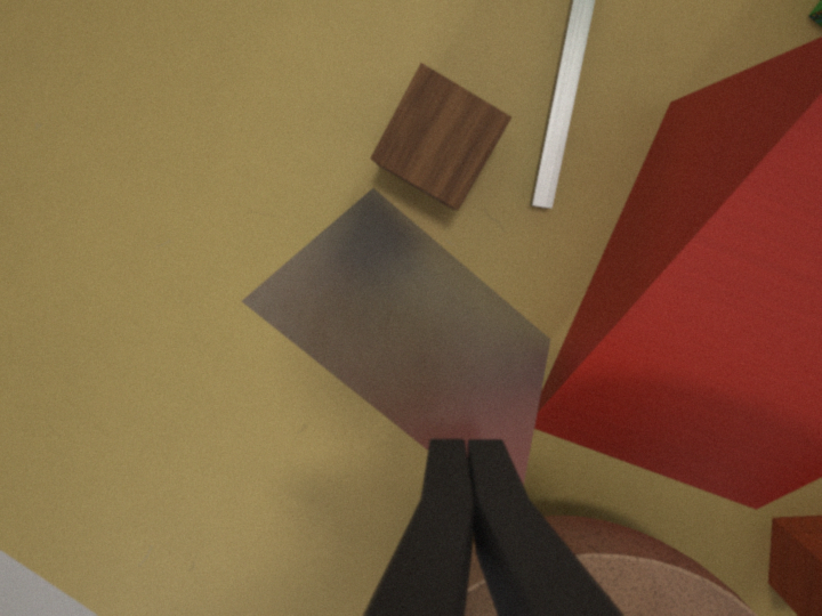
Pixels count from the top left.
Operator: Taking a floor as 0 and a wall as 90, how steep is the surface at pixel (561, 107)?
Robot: ~0 deg
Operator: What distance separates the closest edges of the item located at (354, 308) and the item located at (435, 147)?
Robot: ~1cm
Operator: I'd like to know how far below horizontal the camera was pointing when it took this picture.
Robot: ~79 deg
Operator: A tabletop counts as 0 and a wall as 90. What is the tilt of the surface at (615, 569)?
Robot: ~0 deg
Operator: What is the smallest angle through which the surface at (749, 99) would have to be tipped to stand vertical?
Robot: ~0 deg
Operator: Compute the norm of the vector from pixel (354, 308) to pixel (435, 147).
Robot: ~7cm
